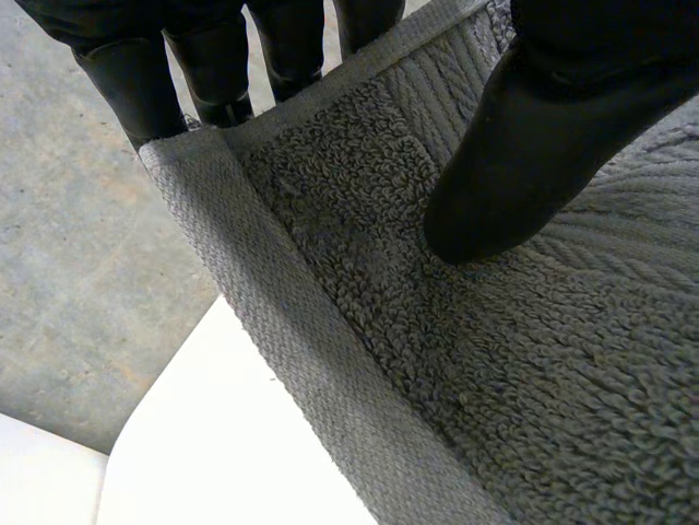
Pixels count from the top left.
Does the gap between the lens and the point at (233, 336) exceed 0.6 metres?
no
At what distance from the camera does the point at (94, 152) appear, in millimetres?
435 millimetres
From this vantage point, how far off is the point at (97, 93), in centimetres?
42.8 centimetres
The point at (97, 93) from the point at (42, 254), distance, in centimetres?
17.2 centimetres
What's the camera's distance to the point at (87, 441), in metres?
0.476 metres
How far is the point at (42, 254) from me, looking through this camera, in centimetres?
43.3 centimetres
